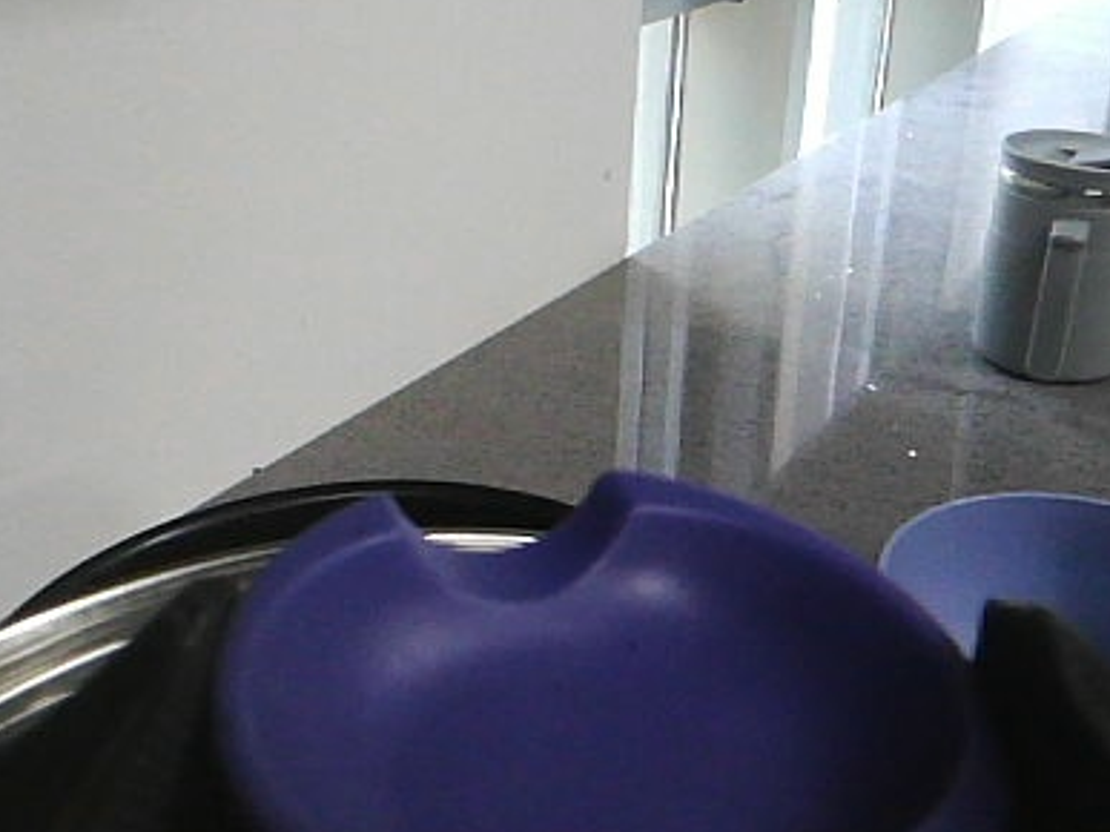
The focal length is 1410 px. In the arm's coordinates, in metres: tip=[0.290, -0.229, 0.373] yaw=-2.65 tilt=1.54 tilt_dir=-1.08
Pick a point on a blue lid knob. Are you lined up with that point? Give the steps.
Blue lid knob: at (566, 707)
Going straight down, the gripper lands at: (616, 691)
Offset right in the picture ≈ -0.003 m
Offset up in the picture ≈ -0.010 m
Picture right, in the arm's axes = (cos(yaw), sin(yaw)) = (cos(-2.65), sin(-2.65)) = (-0.882, -0.472)
Picture up, in the arm's axes = (-sin(yaw), cos(yaw)) = (0.472, -0.882)
Move = offset right × picture right + offset up × picture up = -0.003 × (-0.882, -0.472) + (-0.010) × (0.472, -0.882) = (-0.002, 0.010) m
New position = tip + move = (0.290, -0.229) + (-0.002, 0.010) = (0.288, -0.219) m
Length of the move = √((-0.002)² + 0.010²) = 0.010 m
Lined up (within 0.02 m)? 0.010 < 0.02, so yes
